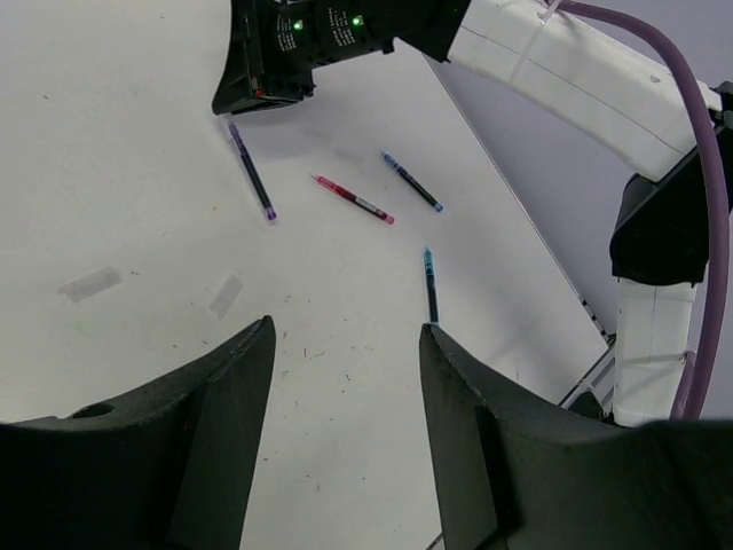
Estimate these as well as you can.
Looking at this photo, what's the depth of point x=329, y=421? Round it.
From where the picture was taken, point x=329, y=421 is about 43 centimetres away.
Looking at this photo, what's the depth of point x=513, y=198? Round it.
From where the picture was taken, point x=513, y=198 is about 77 centimetres away.
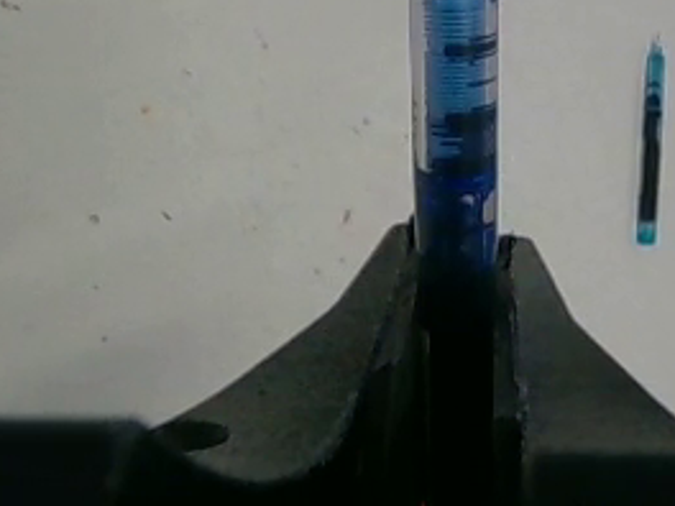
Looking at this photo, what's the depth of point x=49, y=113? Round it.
From where the picture was taken, point x=49, y=113 is about 35 centimetres away.
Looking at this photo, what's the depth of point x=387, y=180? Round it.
From where the picture was taken, point x=387, y=180 is about 43 centimetres away.
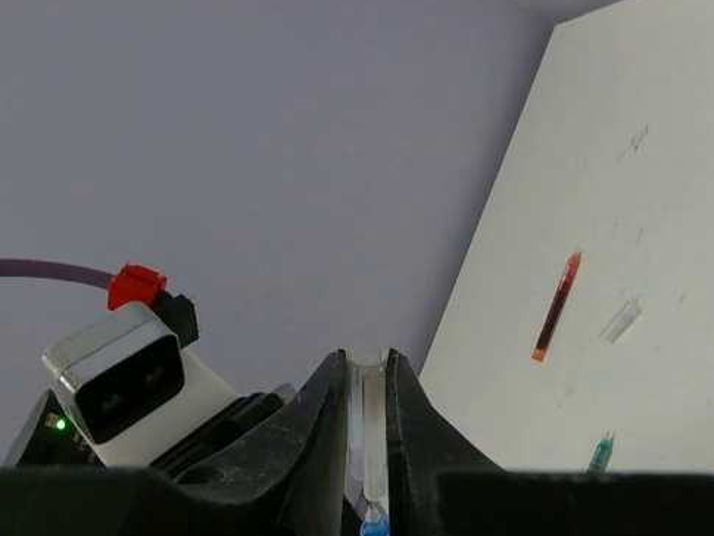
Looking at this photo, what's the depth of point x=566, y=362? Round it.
From where the picture was taken, point x=566, y=362 is about 55 centimetres away.
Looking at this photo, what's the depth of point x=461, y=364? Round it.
From where the picture was taken, point x=461, y=364 is about 72 centimetres away.
